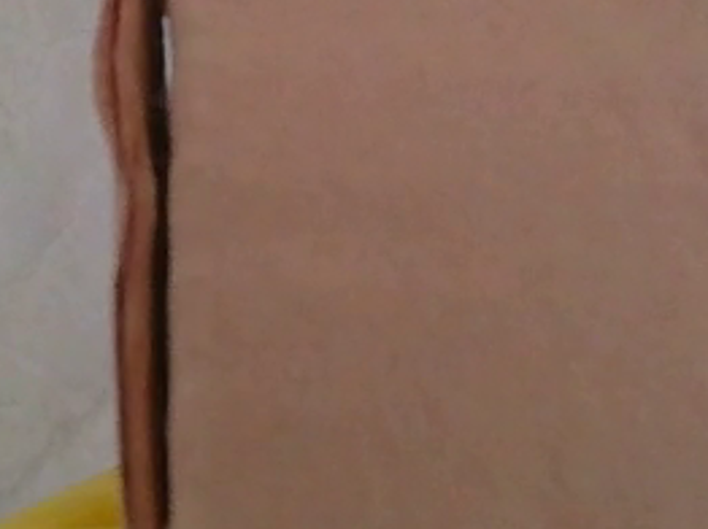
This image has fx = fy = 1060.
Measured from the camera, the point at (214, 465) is 5.2 cm away.
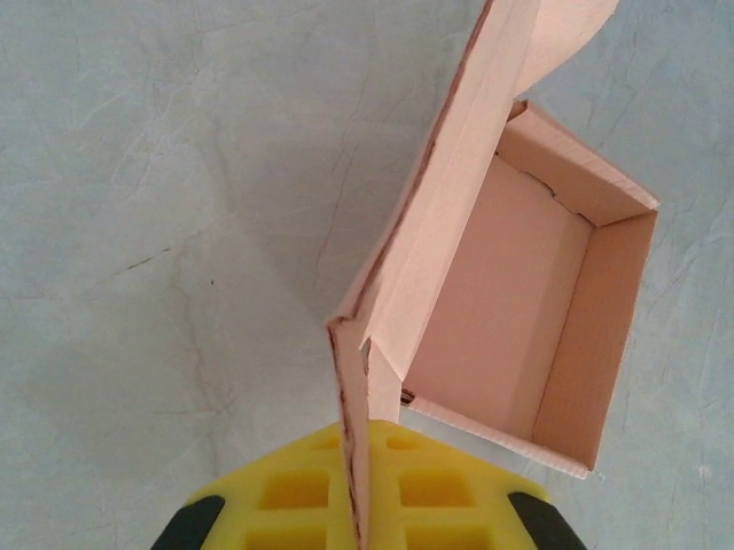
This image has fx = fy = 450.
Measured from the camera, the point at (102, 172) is 17.5 cm away.
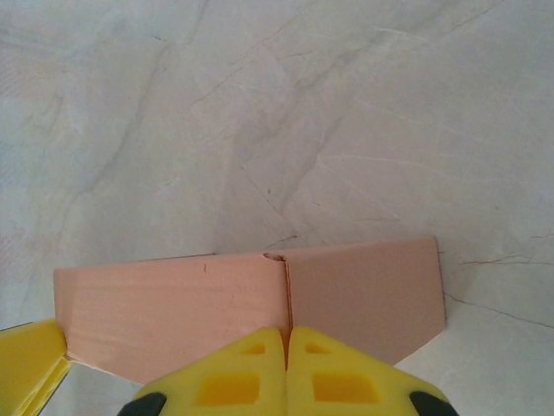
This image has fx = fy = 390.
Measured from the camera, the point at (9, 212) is 57.0 cm away.
